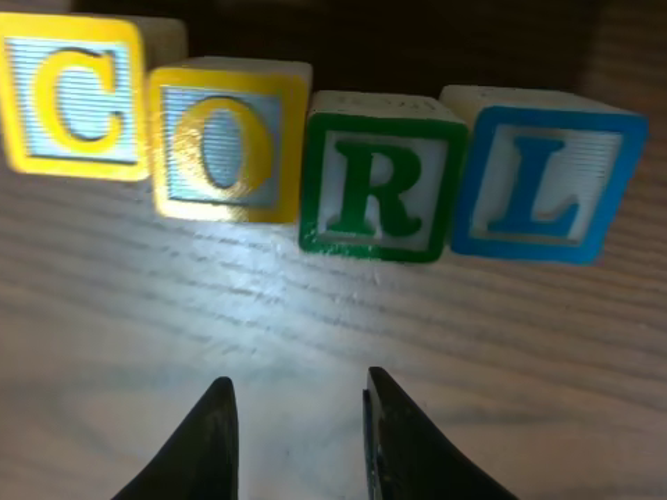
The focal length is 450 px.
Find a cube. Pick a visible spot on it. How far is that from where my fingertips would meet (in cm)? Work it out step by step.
Where the fingertips would meet: pixel (287, 413), depth ≈ 9.5 cm
Cube: pixel (384, 138), depth ≈ 8.3 cm
Forward = object depth − fingertip depth = 8.3 − 9.5 = -1.2 cm
Right of the fingertips ≈ 1.8 cm
Down from the fingertips ≈ -5.5 cm
Straight-line distance = √(forward² + right² + down²) = √((-1.2)² + 1.8² + (-5.5)²) = 5.9 cm
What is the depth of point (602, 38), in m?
0.100
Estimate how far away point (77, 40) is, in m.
0.081
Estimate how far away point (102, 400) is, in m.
0.164
